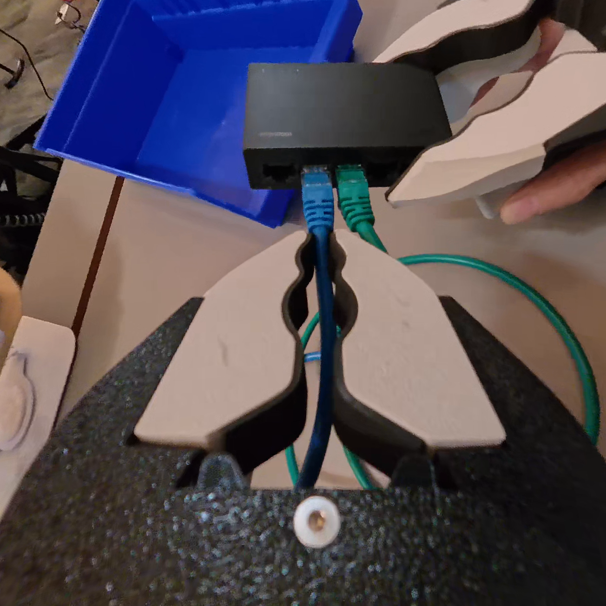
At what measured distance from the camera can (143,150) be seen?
47.0 cm

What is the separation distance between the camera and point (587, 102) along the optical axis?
0.116m

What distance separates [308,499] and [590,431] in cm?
21.5

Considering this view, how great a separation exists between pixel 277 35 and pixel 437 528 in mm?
435

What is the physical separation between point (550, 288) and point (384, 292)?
181 millimetres

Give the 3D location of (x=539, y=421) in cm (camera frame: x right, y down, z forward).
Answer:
(4.2, 2.0, 6.6)

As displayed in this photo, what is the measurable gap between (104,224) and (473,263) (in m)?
0.454

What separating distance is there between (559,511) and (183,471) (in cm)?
5.6

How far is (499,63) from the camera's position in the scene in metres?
0.164

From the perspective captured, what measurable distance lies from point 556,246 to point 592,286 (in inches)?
1.19

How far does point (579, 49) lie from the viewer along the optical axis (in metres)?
0.139

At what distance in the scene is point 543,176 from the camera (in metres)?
0.152

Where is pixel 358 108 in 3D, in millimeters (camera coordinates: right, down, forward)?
(23, -81, 146)

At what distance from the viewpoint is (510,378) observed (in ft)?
0.241

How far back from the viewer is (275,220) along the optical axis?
30.8 cm

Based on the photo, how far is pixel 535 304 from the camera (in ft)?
0.733

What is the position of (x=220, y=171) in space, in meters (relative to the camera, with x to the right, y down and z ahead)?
(-0.087, -0.142, 0.390)

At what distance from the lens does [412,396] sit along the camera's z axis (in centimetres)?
7.1
